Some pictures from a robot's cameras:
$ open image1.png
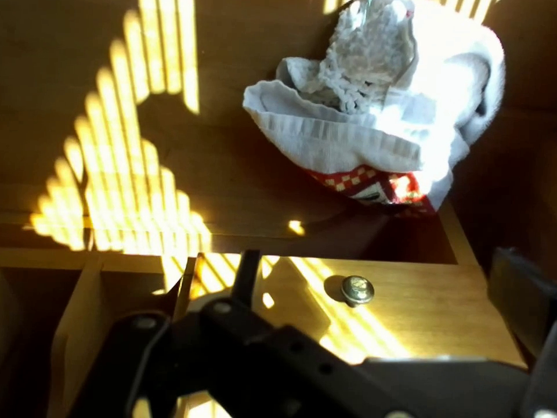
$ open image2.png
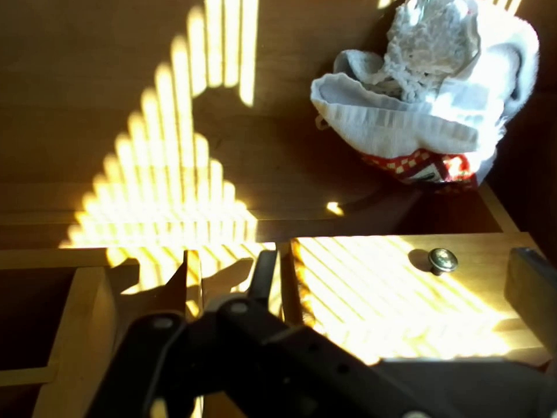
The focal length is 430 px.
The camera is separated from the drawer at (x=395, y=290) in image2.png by 29.5 cm.
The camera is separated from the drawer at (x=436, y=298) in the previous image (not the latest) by 28.5 cm.
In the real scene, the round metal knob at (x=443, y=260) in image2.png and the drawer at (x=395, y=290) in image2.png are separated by 4.3 cm, point to point.
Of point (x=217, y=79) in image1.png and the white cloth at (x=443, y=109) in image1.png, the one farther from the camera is point (x=217, y=79) in image1.png.
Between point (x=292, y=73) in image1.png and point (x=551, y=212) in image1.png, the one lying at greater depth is point (x=551, y=212) in image1.png.
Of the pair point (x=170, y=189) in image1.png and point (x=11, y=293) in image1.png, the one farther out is point (x=170, y=189) in image1.png.
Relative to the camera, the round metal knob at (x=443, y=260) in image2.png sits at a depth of 30.2 cm.
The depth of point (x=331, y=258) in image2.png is 31.5 cm.
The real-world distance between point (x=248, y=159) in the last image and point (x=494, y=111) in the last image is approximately 24.8 cm.
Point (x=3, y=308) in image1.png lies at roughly 30.9 cm from the camera.
